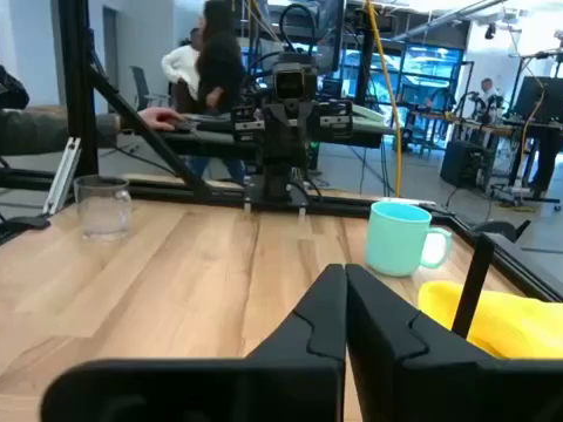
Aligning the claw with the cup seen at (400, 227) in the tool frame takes 107 millimetres to the right and 147 millimetres down.
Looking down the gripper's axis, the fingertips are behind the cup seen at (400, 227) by 390 millimetres.
